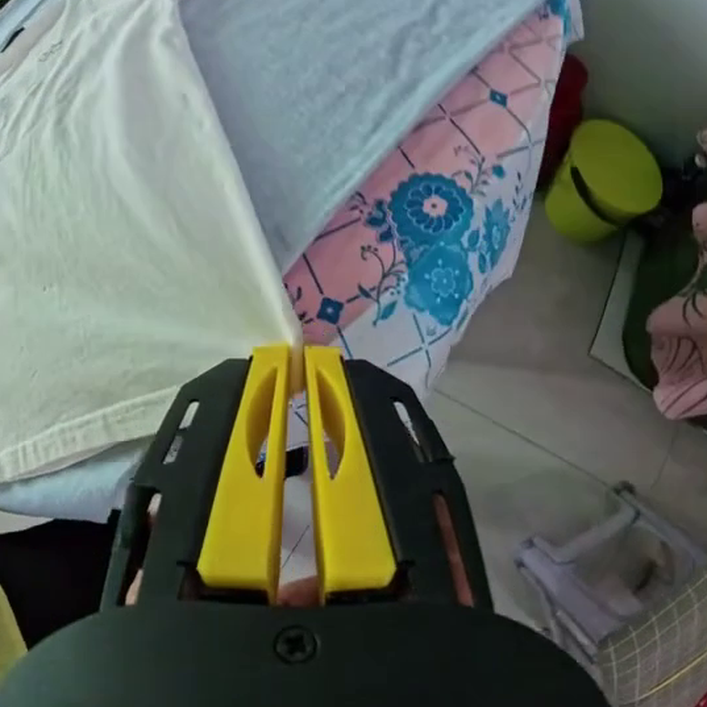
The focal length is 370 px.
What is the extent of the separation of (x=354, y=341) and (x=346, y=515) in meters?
0.159

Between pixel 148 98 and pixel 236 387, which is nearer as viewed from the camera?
pixel 236 387

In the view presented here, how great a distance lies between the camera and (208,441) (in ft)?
0.260

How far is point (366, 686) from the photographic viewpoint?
3.9 centimetres

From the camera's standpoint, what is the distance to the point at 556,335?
101.8 centimetres

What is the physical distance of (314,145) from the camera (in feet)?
0.777

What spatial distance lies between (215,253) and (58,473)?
220 millimetres

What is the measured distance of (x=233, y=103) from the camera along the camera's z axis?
0.249m

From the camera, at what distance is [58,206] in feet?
0.825

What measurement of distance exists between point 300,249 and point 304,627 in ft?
0.684

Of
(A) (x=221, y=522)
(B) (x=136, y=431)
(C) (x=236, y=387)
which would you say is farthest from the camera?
(B) (x=136, y=431)

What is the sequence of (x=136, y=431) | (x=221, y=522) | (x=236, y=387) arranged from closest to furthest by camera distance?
(x=221, y=522) < (x=236, y=387) < (x=136, y=431)

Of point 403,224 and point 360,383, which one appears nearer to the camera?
point 360,383

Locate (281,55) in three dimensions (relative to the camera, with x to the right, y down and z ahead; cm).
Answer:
(-5.2, -25.5, 25.2)

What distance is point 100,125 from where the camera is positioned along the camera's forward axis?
0.257 meters

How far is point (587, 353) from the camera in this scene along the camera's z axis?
3.279 ft

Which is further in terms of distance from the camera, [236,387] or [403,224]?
[403,224]

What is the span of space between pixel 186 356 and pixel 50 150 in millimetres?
304

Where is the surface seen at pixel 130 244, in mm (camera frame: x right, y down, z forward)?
(-162, -83, 234)

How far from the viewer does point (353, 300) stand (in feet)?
0.737

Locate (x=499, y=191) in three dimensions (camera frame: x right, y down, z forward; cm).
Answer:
(10.2, -11.0, 23.2)

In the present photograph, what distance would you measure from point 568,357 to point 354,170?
1011 mm

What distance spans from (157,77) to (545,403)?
1.114 metres
